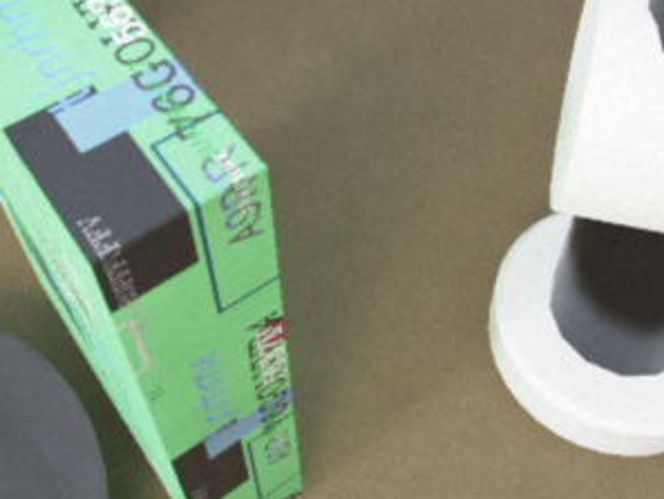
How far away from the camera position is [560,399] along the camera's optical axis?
482 mm

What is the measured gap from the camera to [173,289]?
27.4cm

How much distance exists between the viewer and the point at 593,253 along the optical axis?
42.8cm

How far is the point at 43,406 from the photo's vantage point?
19.36 inches

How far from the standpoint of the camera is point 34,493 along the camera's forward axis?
0.492 meters

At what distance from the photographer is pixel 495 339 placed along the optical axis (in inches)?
20.37

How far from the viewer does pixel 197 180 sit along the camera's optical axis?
10.02 inches

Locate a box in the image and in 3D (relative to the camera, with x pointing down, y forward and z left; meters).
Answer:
(103, 177), at (-0.019, 0.255, 0.061)

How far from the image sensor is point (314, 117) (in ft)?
2.038
